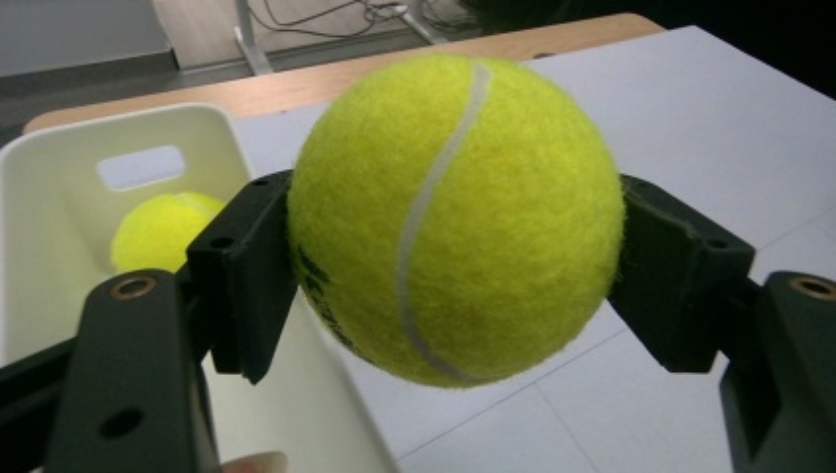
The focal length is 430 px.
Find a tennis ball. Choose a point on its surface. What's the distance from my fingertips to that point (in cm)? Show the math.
Where the fingertips would meet: at (436, 218), depth ≈ 10.8 cm
Tennis ball: at (456, 202), depth ≈ 5.6 cm
Forward = object depth - fingertip depth = 5.6 - 10.8 = -5.2 cm
Right of the fingertips ≈ 0.0 cm
Down from the fingertips ≈ 0.0 cm
Straight-line distance = √(forward² + right² + down²) = √((-5.2)² + 0.0² + 0.0²) = 5.2 cm
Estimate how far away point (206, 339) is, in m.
0.075
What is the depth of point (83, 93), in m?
1.477
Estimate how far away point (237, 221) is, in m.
0.080
